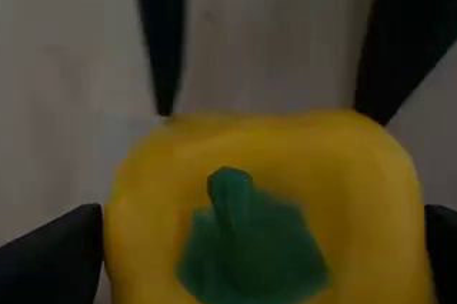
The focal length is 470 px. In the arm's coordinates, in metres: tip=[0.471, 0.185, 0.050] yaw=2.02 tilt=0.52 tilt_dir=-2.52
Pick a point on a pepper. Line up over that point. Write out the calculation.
Pepper: at (270, 271)
Spot straight below the gripper: (267, 223)
Gap right in the image ≈ 0.001 m
Gap up in the image ≈ -0.009 m
Image right, in the arm's axes = (cos(yaw), sin(yaw)) = (cos(2.02), sin(2.02)) = (-0.434, 0.901)
Image up, in the arm's axes = (-sin(yaw), cos(yaw)) = (-0.901, -0.434)
Move = gap right × image right + gap up × image up = 0.001 × (-0.434, 0.901) + (-0.009) × (-0.901, -0.434) = (0.008, 0.005) m
New position = tip + move = (0.471, 0.185) + (0.008, 0.005) = (0.479, 0.190) m
Distance to move = √(0.008² + 0.005²) = 0.009 m
Lined up to begin with (within 0.02 m)? 0.009 < 0.02, so yes
